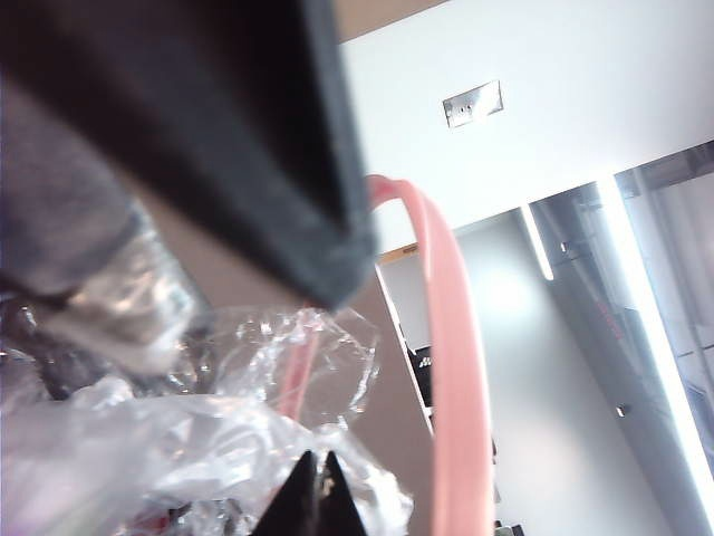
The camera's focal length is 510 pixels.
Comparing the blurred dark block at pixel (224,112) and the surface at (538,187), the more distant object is the surface at (538,187).
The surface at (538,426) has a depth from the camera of 5.46 m.
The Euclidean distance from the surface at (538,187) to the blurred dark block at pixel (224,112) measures 2.41 m.
